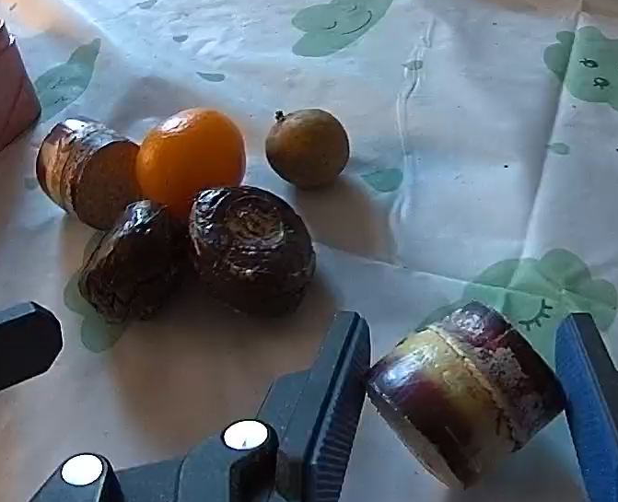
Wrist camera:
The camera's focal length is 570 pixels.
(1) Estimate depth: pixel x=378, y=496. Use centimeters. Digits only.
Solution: 12.4
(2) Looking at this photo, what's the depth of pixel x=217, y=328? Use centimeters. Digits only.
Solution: 16.1
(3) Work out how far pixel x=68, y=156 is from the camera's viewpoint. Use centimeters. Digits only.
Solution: 17.4
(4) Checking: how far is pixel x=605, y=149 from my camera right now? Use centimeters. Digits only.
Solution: 17.9
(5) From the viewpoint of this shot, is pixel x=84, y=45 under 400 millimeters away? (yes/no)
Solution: Yes.
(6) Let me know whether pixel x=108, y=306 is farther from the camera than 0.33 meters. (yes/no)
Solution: No.
